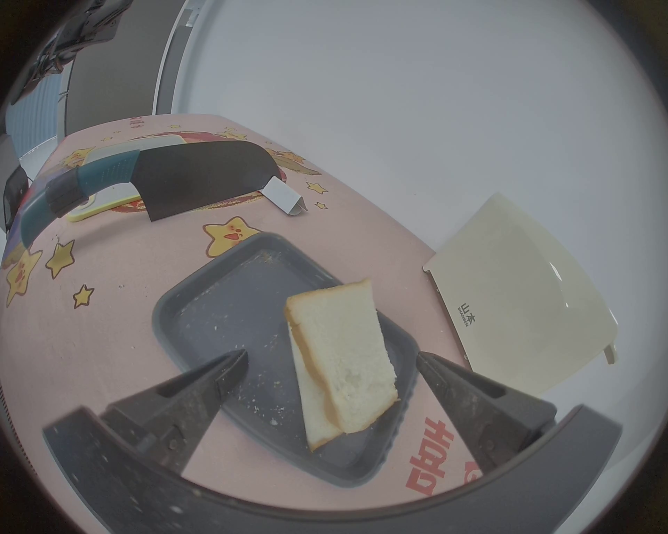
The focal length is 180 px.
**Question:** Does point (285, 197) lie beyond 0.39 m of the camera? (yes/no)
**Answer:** no

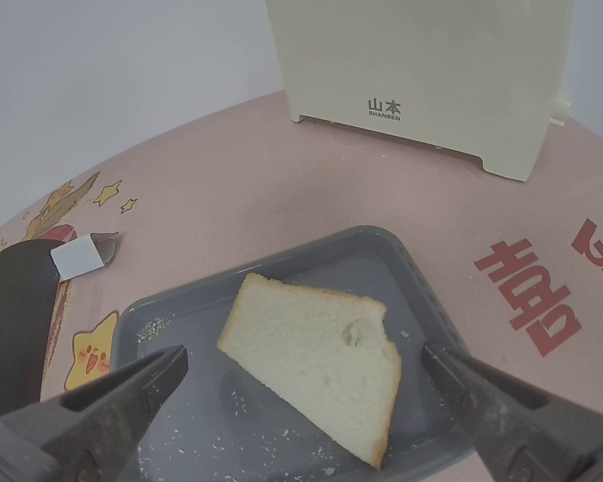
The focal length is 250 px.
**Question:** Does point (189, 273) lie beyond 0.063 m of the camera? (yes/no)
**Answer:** yes

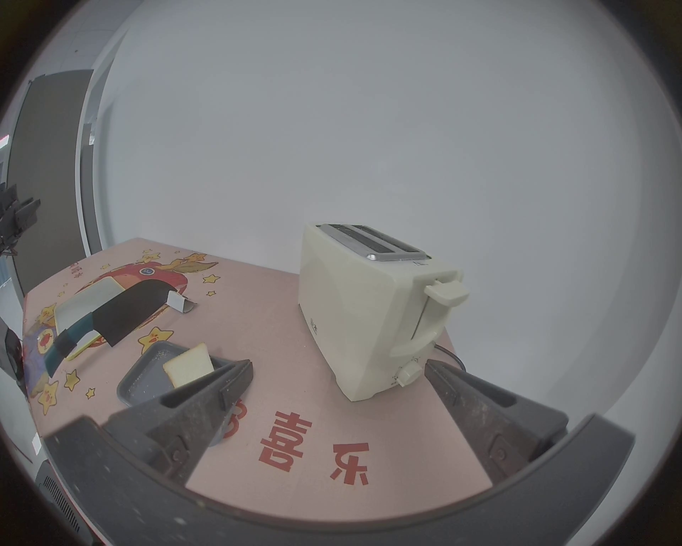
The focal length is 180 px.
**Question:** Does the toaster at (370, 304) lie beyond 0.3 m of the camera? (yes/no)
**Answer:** no

